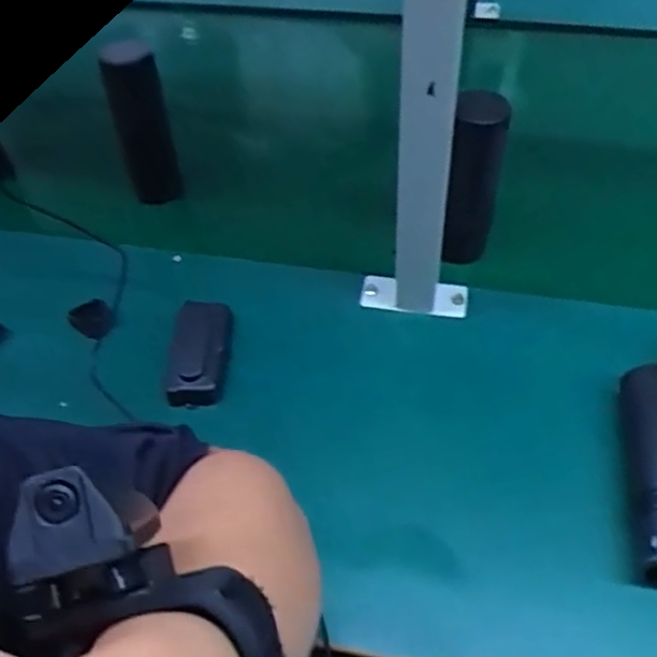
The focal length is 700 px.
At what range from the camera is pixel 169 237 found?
0.825m

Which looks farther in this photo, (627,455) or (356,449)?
(356,449)

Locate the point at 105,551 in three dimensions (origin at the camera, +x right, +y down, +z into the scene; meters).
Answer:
(-0.059, 0.059, 0.186)

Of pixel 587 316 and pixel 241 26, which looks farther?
pixel 241 26

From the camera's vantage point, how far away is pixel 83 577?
7.67 inches

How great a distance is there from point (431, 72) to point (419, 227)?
0.577 ft

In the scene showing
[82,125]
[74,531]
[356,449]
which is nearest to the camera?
[74,531]

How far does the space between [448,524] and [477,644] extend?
3.65 inches

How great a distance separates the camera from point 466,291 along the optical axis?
2.205ft

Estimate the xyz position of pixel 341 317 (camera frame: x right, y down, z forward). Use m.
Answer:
(0.013, -0.011, 0.679)

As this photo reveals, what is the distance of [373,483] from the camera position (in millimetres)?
580

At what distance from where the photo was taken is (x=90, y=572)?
196 millimetres

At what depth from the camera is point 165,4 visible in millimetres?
1151

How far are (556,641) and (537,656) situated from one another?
0.020 metres

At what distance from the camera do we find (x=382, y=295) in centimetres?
68.0

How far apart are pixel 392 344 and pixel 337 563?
0.206 m

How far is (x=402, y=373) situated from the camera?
0.631 meters

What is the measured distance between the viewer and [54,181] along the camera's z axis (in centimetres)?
86.4

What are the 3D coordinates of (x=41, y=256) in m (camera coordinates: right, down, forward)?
(-0.315, -0.080, 0.771)

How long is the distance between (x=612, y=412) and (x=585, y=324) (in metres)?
0.083

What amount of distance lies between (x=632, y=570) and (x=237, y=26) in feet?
3.029

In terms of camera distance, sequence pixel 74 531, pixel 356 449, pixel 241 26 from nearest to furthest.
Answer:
pixel 74 531 → pixel 356 449 → pixel 241 26

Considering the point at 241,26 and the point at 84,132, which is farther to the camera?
the point at 241,26
